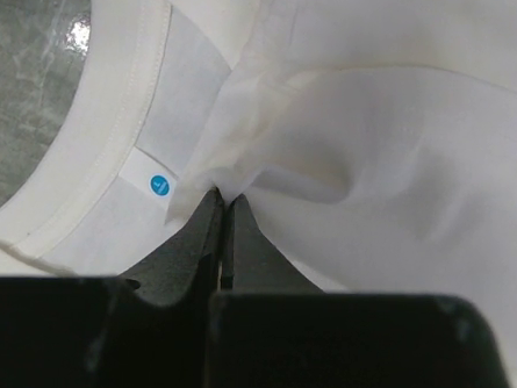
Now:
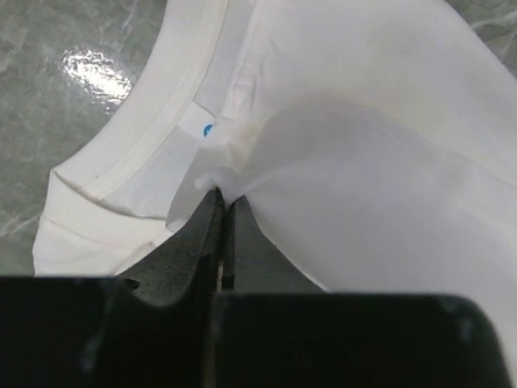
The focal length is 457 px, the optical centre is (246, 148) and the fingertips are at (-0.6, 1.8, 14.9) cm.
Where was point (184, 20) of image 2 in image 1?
[114, 45]
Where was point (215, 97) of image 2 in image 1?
[162, 141]
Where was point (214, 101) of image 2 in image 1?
[161, 147]
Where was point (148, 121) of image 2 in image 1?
[84, 169]
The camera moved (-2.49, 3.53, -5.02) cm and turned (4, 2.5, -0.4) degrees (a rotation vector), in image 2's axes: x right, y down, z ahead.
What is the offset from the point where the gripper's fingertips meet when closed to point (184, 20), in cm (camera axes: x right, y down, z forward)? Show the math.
In image 1: (114, 45)
Lens distortion: small
Corrected for the turn = (114, 45) rotated by (-4, -2.5, 0.4) degrees = (95, 76)
Disparity in x = 95 - 184 = -89 px
Pixels from centre = 95 - 246 = -151 px
Depth = (focal length * move right - pixels from centre * move ahead) / disparity = (457 * (-2.49) - (-151) * (-5.02)) / (-89) = (-1137.93 - 758.02) / (-89) = -1895.95 / (-89) = 21.3 cm
Right of the camera = (x - centre x) * depth / focal length = (184 - 246) * 21.3 / 457 = -2.9 cm
Down from the camera = (y - centre y) * depth / focal length = (20 - 148) * 21.3 / 457 = -6.0 cm
Offset = (right, down, depth) - fingertips = (-2.9, -6.0, 21.3) - (-0.6, 1.8, 14.9) = (-2.3, -7.8, 6.4) cm
Would the fingertips close on that exact spot? no
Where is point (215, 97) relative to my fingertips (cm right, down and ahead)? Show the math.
In image 1: (162, 141)
Lens distortion: small
Corrected for the turn = (162, 141) rotated by (-4, -2.5, 0.4) degrees = (141, 172)
Disparity in y = 172 - 97 = 75 px
Pixels from centre = 172 - 148 = 24 px
Depth = (focal length * move down - pixels from centre * move ahead) / disparity = (457 * 3.53 - 24 * (-5.02)) / 75 = (1613.21 - (-120.48)) / 75 = 1733.69 / 75 = 23.1 cm
Right of the camera = (x - centre x) * depth / focal length = (215 - 246) * 23.1 / 457 = -1.6 cm
Down from the camera = (y - centre y) * depth / focal length = (97 - 148) * 23.1 / 457 = -2.6 cm
Offset = (right, down, depth) - fingertips = (-1.6, -2.6, 23.1) - (-0.6, 1.8, 14.9) = (-1.0, -4.4, 8.2) cm
Would the fingertips close on that exact spot? no
